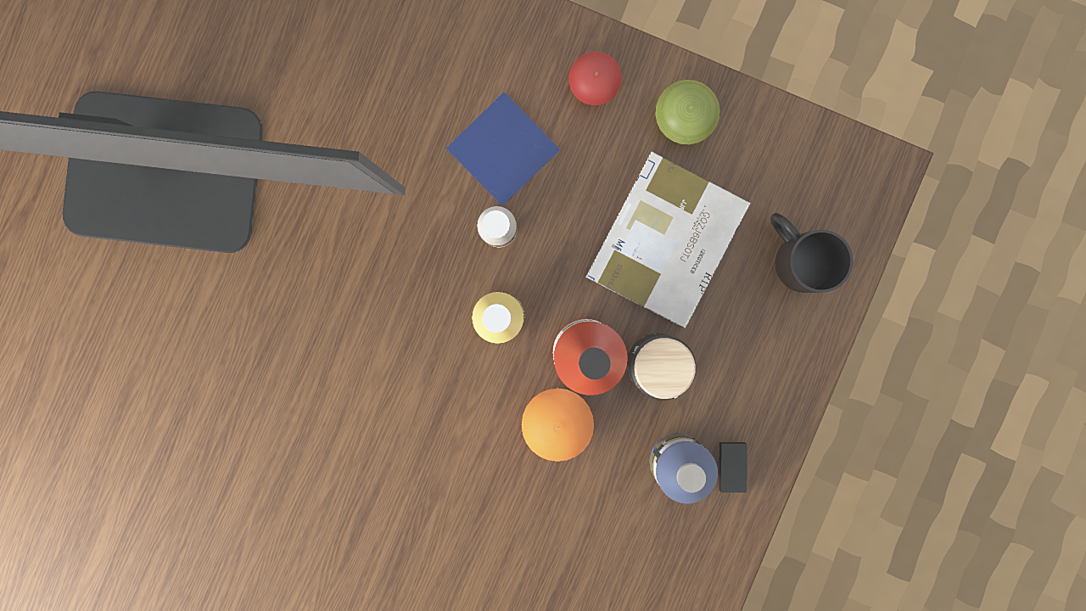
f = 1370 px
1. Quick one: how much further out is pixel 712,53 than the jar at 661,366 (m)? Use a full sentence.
The additional distance from the camera to pixel 712,53, beyond the jar at 661,366, is 0.83m.
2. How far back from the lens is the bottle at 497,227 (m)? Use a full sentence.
The estimated depth of the bottle at 497,227 from the camera is 1.51m.
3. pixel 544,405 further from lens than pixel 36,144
Yes.
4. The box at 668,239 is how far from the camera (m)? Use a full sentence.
Relative to the camera, the box at 668,239 sits at a depth of 1.58m.
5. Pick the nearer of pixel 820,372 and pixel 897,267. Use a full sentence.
Of pixel 820,372 and pixel 897,267, the camera is closer to pixel 820,372.
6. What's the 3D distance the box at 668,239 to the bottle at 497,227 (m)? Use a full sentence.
The distance of the box at 668,239 from the bottle at 497,227 is about 0.21m.
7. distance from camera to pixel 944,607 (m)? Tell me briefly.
Judging by eye, pixel 944,607 is 2.34m from the camera.
